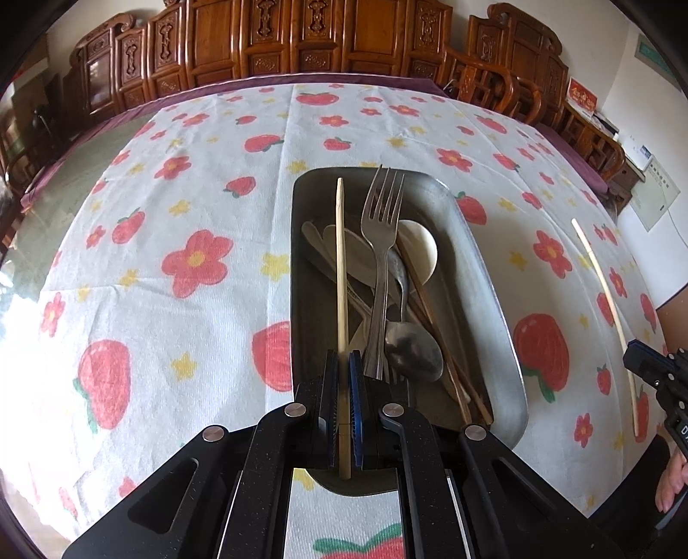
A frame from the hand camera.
Question: Give the depth of point 454,235 relative to the camera.
A) 7 inches
B) 4 inches
Answer: A)

Question: distance from camera to point 393,419?
A) 3 inches
B) 2 inches
C) 1 inch
D) 5 inches
Answer: A)

Question: Give the 3D distance separating point 522,223 and point 393,419.
A) 23 inches
B) 6 inches
C) 12 inches
D) 3 inches
Answer: C)

